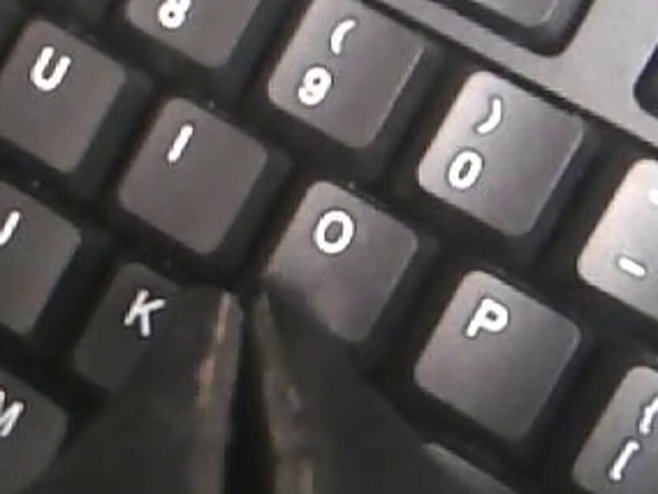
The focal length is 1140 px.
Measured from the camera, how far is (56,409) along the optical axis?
13.3 centimetres

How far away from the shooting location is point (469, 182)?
0.125 m

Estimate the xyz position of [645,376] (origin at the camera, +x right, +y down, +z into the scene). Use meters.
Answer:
(0.033, 0.013, 0.126)

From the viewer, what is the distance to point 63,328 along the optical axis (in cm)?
13.3

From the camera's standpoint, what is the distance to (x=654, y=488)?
0.417 ft

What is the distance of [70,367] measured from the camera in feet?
0.437

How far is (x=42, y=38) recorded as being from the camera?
13.0 cm

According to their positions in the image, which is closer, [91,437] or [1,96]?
[91,437]

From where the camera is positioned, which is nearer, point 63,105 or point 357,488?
point 357,488

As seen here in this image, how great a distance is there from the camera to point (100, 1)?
13.0 centimetres

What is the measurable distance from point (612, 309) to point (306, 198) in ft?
0.113

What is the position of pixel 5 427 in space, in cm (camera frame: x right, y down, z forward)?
(-3.8, 2.1, 13.5)

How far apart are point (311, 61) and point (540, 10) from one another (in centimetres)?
2.5

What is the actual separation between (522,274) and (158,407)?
0.052 meters

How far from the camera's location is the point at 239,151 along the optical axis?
0.419 ft

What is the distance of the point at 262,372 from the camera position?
9.8cm

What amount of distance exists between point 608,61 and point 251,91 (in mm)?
39

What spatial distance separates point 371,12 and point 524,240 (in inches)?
1.17

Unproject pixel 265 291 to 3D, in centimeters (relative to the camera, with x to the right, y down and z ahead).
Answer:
(-0.6, 0.4, 11.6)

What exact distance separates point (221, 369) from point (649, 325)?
5.1 centimetres

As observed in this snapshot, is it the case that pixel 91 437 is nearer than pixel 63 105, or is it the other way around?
pixel 91 437
